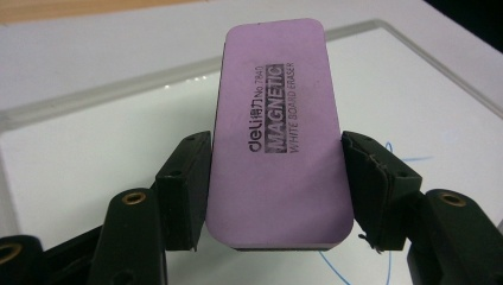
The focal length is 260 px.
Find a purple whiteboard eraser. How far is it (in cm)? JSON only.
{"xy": [280, 209], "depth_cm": 8.1}
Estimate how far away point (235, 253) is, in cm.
15.0
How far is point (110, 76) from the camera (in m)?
0.21
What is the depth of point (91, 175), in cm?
15.7
